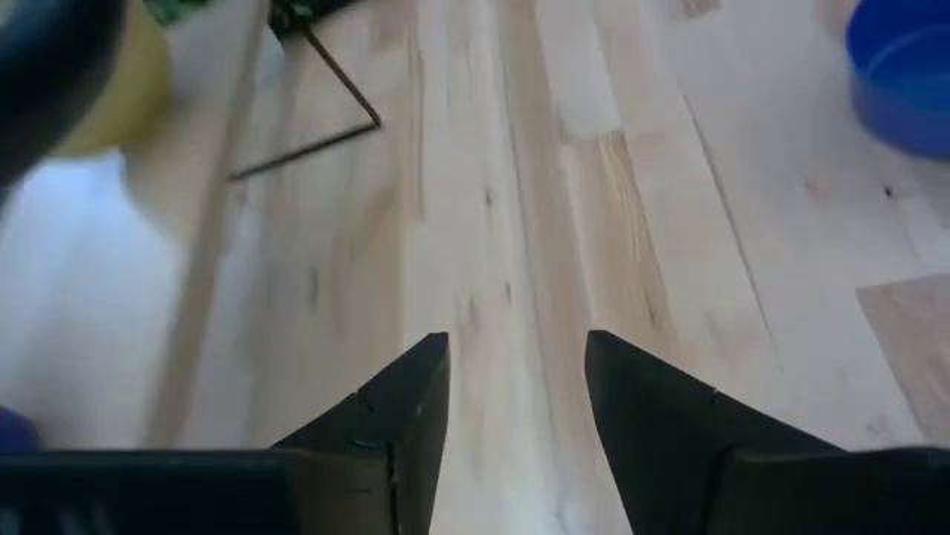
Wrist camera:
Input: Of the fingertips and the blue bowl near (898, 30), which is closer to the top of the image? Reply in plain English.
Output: The blue bowl near (898, 30) is nearer the top of the image than the fingertips.
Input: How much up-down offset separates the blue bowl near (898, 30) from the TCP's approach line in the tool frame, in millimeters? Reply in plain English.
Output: To line the gripper up with the blue bowl near (898, 30) in its own frame, it must move 92 millimetres up.
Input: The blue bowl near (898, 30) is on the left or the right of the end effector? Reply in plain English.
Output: Relative to my fingers, the blue bowl near (898, 30) is on my right.
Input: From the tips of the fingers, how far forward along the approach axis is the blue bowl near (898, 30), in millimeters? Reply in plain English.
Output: Depth-wise, along the approach, the blue bowl near (898, 30) lies in front of the fingers by 203 millimetres.
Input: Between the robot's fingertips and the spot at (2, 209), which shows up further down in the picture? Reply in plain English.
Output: The robot's fingertips are further down in the picture.
